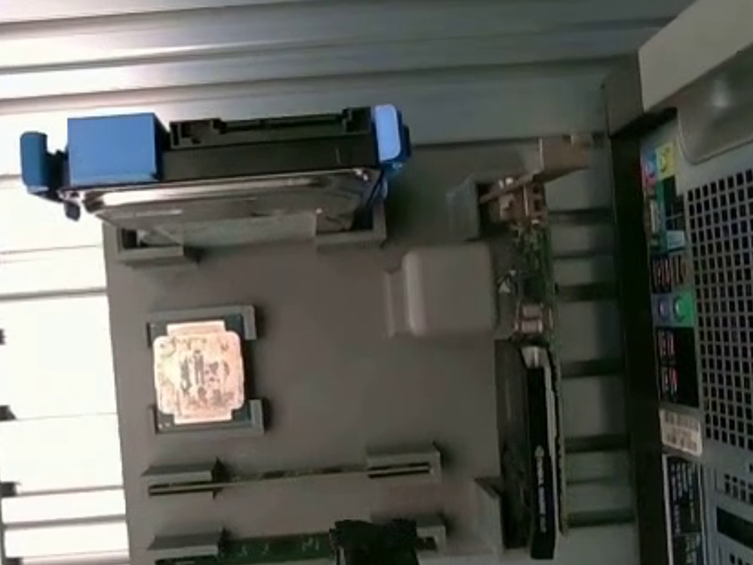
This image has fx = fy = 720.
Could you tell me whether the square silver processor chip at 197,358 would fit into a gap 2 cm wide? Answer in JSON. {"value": false}
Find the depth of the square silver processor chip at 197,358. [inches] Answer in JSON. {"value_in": 13.8}
